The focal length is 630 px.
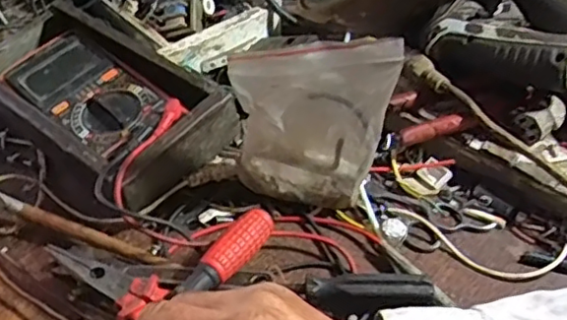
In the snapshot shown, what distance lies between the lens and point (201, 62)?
1.822 ft

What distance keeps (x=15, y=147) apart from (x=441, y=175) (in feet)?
1.103

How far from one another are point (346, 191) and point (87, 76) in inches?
8.83

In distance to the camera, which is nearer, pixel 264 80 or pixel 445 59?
pixel 264 80

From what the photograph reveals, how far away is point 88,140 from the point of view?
45.2cm

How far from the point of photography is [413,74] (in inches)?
19.67

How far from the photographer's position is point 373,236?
0.431 meters

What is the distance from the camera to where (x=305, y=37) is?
568 millimetres

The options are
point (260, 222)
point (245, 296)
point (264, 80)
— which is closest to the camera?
point (245, 296)

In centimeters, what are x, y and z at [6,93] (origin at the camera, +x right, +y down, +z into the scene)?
(-21.1, -5.1, 47.4)

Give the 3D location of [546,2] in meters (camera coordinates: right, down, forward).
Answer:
(0.194, -0.116, 0.477)

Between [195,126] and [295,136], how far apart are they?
7.1cm

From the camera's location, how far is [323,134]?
418 mm

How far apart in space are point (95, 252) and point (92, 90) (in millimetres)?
138

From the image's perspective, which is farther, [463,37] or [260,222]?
[463,37]

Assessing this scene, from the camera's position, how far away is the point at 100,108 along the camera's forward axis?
46.8 centimetres

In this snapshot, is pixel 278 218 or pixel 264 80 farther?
pixel 278 218

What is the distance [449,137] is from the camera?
18.65 inches

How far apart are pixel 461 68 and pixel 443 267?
152 mm

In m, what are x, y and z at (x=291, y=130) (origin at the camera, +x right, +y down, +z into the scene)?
(0.005, -0.019, 0.419)

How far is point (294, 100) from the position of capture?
1.288ft

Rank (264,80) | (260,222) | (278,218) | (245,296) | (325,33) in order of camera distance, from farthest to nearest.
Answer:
1. (325,33)
2. (278,218)
3. (260,222)
4. (264,80)
5. (245,296)

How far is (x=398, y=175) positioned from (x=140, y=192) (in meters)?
0.193
